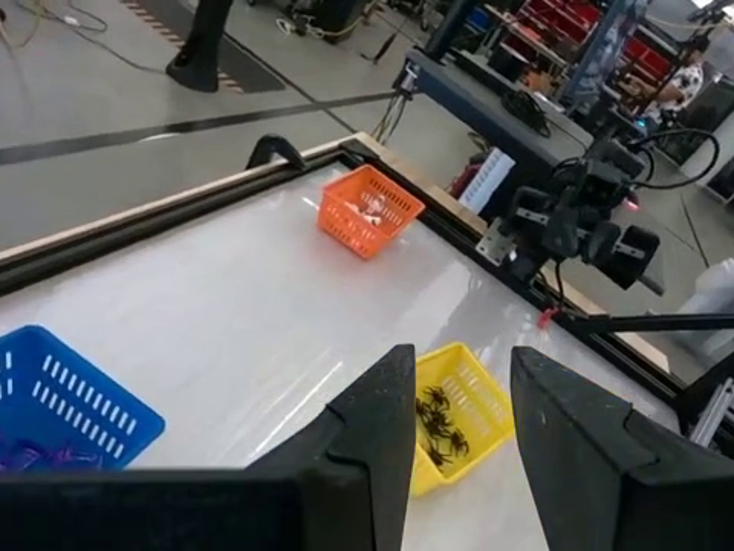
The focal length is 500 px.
- lateral and vertical fingertip move to the blue basket @ 23,384: Left by 27.6 cm, down by 12.2 cm
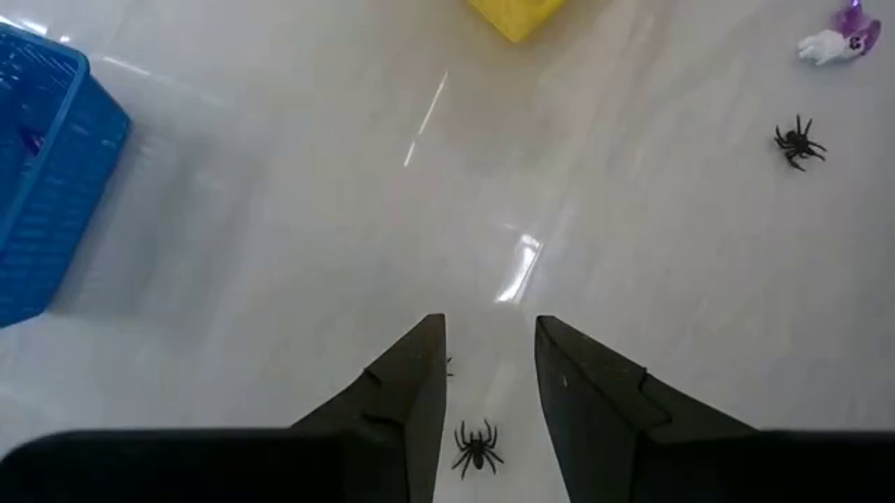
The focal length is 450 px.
- lateral and vertical fingertip move to the blue basket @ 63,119: Left by 19.3 cm, up by 4.4 cm
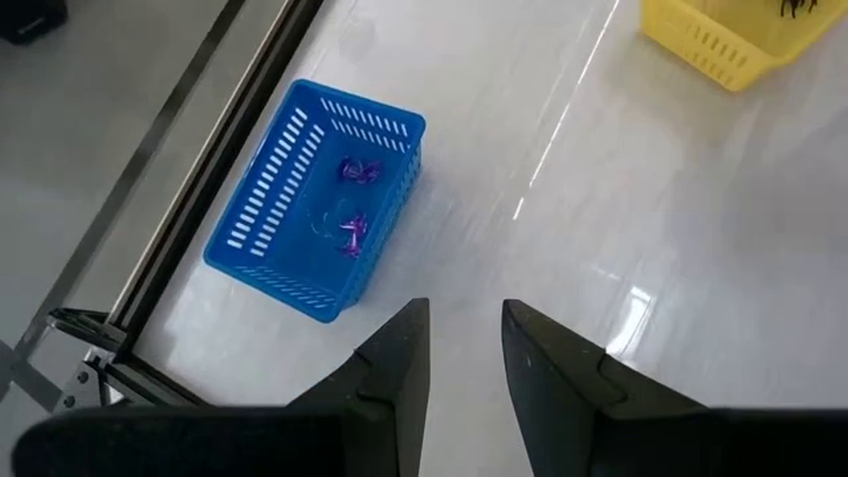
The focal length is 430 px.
- lateral and vertical fingertip move to the yellow basket @ 734,39: Right by 17.8 cm, up by 8.4 cm
